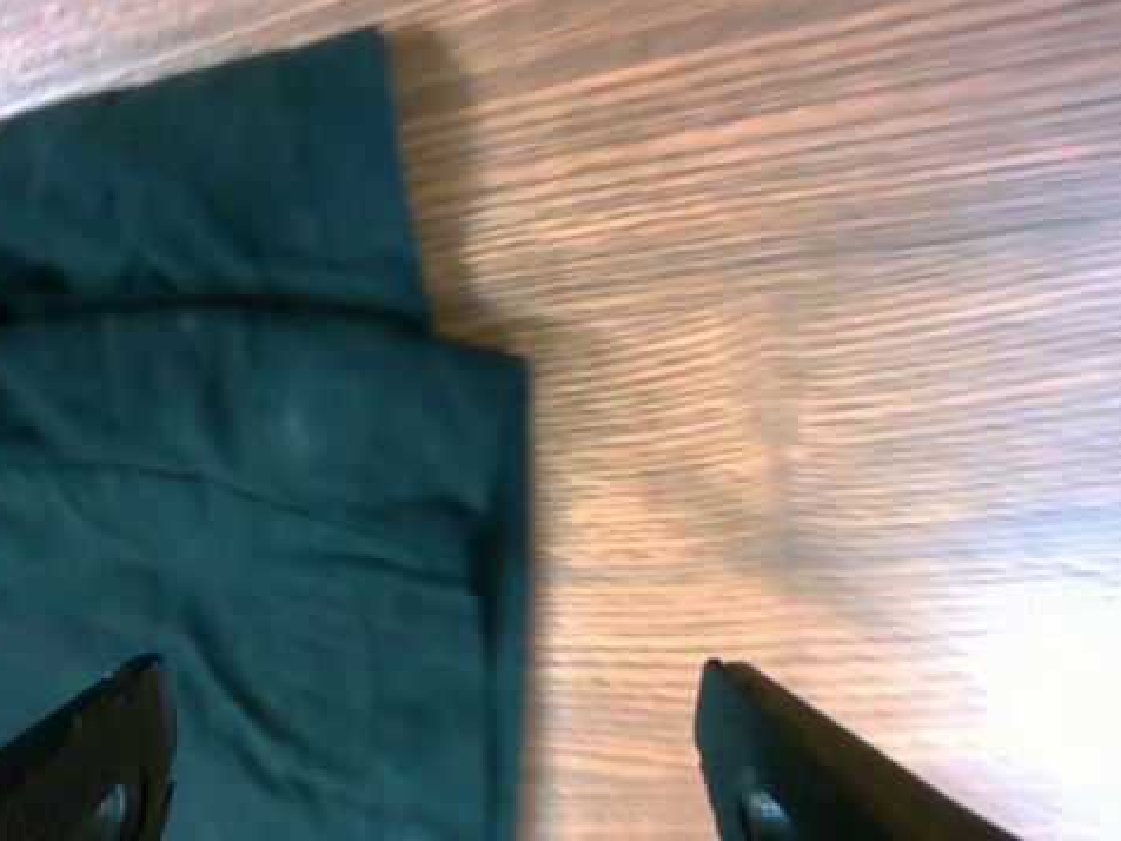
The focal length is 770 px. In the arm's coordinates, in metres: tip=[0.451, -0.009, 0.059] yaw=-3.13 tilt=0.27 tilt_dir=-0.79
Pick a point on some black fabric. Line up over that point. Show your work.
Black fabric: pixel (107, 429)
Where the gripper would land: (514, 510)
Offset right in the picture ≈ -0.091 m
Offset up in the picture ≈ 0.013 m
Picture right, in the arm's axes = (cos(yaw), sin(yaw)) = (cos(-3.13), sin(-3.13)) = (-1.000, -0.012)
Picture up, in the arm's axes = (-sin(yaw), cos(yaw)) = (0.012, -1.000)
Move = offset right × picture right + offset up × picture up = -0.091 × (-1.000, -0.012) + 0.013 × (0.012, -1.000) = (0.091, -0.012) m
Target = tip + move = (0.451, -0.009) + (0.091, -0.012) = (0.542, -0.021) m
Distance to move = √(0.091² + (-0.012)²) = 0.092 m
Already lined up (within 0.02 m)? 0.092 ≥ 0.02, so no
